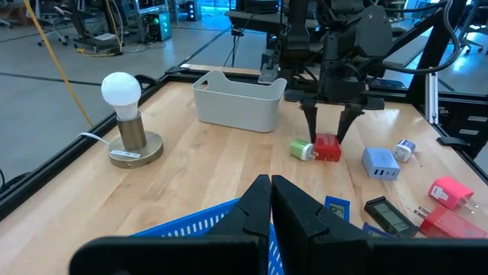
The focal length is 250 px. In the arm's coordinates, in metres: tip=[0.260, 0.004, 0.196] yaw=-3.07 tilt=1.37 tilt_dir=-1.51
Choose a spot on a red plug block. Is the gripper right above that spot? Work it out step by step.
Red plug block: at (328, 147)
Going straight down, the gripper lands: below the picture
Gap right in the picture ≈ 0.149 m
Gap up in the picture ≈ 0.299 m
Picture right, in the arm's axes = (cos(yaw), sin(yaw)) = (cos(-3.07), sin(-3.07)) = (-0.997, -0.072)
Picture up, in the arm's axes = (-sin(yaw), cos(yaw)) = (0.072, -0.997)
Move = gap right × picture right + gap up × picture up = 0.149 × (-0.997, -0.072) + 0.299 × (0.072, -0.997) = (-0.127, -0.309) m
New position = tip + move = (0.260, 0.004) + (-0.127, -0.309) = (0.133, -0.305) m
Distance to move = √((-0.127)² + (-0.309)²) = 0.334 m
Lined up (within 0.02 m)? 0.334 ≥ 0.02, so no
